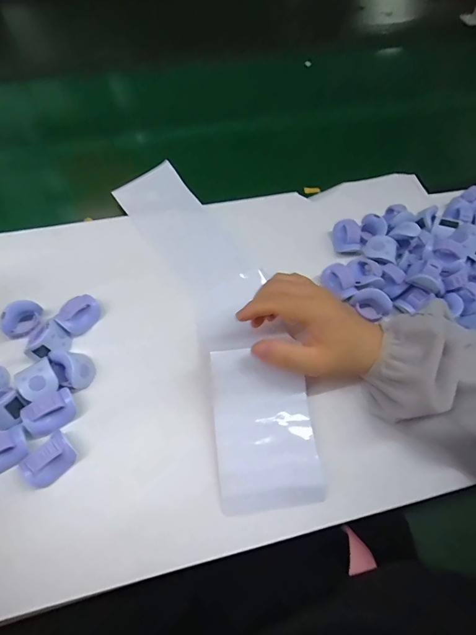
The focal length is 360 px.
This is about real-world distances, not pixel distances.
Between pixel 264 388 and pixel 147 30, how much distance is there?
121.0cm

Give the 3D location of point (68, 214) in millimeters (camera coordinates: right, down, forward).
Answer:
(-690, -418, 1475)

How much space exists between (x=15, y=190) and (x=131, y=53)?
677mm

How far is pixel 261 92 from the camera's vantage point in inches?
51.33

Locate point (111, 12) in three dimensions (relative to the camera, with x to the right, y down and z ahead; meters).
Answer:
(-0.365, -0.884, 1.050)

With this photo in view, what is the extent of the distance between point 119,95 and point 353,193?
1078 millimetres

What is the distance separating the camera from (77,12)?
106.6cm

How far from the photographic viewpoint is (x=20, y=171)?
1365 mm

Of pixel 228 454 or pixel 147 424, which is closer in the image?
pixel 228 454

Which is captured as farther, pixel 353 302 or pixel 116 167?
pixel 116 167

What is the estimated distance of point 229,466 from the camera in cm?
30.7

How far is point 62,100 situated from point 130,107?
23.4 cm

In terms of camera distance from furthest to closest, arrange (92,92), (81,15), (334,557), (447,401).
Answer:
(92,92)
(81,15)
(334,557)
(447,401)

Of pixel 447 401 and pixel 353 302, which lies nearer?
pixel 447 401

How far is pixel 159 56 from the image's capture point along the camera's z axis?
43.75 inches

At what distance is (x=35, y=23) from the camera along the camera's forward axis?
3.586 feet

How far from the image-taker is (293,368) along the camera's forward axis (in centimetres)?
30.4

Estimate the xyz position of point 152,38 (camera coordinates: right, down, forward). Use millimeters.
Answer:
(-256, -830, 1079)

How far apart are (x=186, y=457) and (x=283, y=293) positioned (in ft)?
0.657

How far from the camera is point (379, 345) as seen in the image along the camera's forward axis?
316 millimetres

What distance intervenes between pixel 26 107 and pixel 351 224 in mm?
1344

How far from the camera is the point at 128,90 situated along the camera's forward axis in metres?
1.204

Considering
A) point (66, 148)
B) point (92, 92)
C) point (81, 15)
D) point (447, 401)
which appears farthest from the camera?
point (66, 148)
